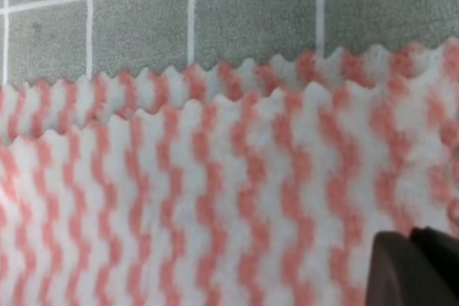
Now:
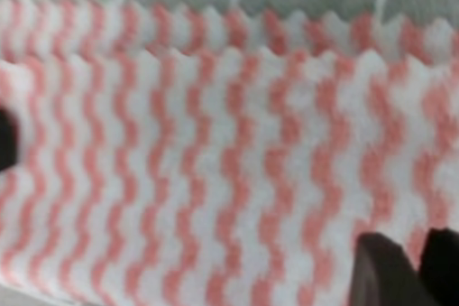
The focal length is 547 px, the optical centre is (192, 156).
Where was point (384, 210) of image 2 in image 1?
[355, 233]
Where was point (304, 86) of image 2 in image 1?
[261, 125]
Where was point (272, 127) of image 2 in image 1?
[239, 169]
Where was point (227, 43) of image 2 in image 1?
[188, 97]
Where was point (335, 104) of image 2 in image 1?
[292, 137]
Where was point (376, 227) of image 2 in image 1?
[351, 252]
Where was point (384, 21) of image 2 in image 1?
[325, 55]
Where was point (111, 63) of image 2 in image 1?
[85, 132]
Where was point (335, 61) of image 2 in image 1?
[285, 98]
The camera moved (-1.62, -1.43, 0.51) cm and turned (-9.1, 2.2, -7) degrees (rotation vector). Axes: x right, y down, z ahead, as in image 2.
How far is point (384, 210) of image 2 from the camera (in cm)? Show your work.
Match in image 1: (355, 233)
Lens distortion: small
With the camera's turn undone = (355, 233) rotated by (9.1, -2.2, 7) degrees = (325, 163)
Parallax in x = 325 - 384 = -59 px
Pixels from centre = 325 - 192 = 133 px
Depth = (focal length · move right - pixels from centre · move ahead) / parallax = (547 · (-1.62) - 133 · 0.51) / (-59) = (-886.14 - 67.83) / (-59) = -953.97 / (-59) = 16.2 cm
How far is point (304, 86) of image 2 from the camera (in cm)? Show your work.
Match in image 1: (261, 125)
Lens distortion: small
With the camera's turn undone = (261, 125) rotated by (9.1, -2.2, 7) degrees = (250, 44)
Parallax in x = 250 - 304 = -54 px
Pixels from centre = 250 - 192 = 58 px
Depth = (focal length · move right - pixels from centre · move ahead) / parallax = (547 · (-1.62) - 58 · 0.51) / (-54) = (-886.14 - 29.58) / (-54) = -915.72 / (-54) = 17.0 cm
